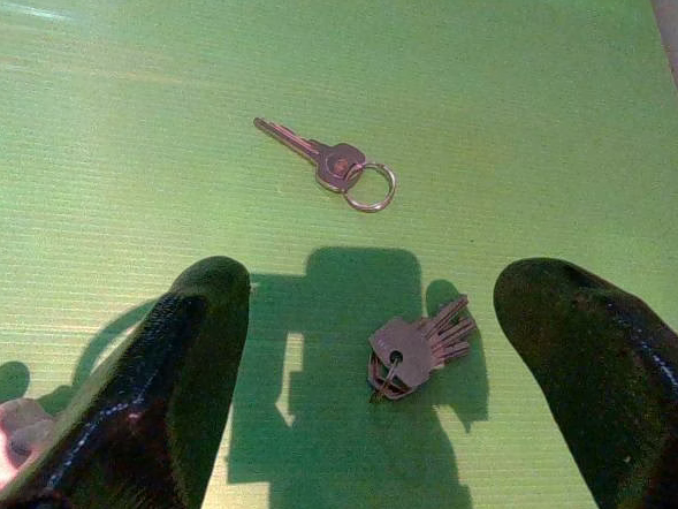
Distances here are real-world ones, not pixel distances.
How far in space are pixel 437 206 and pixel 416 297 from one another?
0.042m

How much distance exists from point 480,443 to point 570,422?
91mm

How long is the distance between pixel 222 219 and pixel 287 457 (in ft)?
0.284

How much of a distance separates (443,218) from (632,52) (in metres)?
0.171

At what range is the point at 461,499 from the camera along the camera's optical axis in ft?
0.515

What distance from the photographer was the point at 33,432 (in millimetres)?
129

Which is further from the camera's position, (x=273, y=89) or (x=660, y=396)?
(x=273, y=89)

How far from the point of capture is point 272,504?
0.149m

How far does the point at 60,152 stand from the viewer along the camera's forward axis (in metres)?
0.171

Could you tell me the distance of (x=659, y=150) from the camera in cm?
23.6

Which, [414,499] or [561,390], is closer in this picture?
[561,390]

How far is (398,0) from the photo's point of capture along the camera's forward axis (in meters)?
0.234

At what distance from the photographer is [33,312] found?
5.93 inches

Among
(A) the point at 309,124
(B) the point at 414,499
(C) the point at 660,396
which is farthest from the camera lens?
(A) the point at 309,124

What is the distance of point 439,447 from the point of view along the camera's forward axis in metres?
0.163

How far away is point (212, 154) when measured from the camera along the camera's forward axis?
0.599 feet

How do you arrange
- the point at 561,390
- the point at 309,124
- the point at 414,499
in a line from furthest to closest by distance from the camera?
1. the point at 309,124
2. the point at 414,499
3. the point at 561,390

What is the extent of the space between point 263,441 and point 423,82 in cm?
16.9

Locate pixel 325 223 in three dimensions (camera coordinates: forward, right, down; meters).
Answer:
(0.182, -0.005, -0.012)

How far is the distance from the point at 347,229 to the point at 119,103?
0.102 meters

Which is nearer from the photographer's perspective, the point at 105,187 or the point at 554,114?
the point at 105,187

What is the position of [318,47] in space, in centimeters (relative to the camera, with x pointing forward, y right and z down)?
(21.2, -0.9, -9.5)

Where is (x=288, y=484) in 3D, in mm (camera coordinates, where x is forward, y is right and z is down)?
(152, -16, 75)
